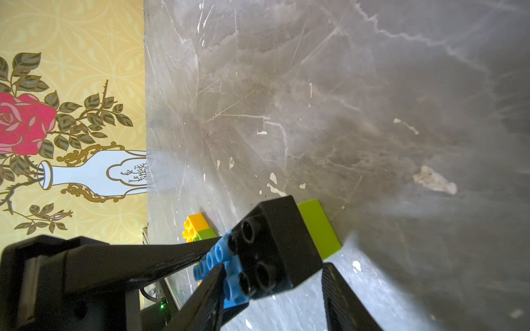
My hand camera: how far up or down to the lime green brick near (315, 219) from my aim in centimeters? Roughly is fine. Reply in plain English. Estimate: 1 cm up.
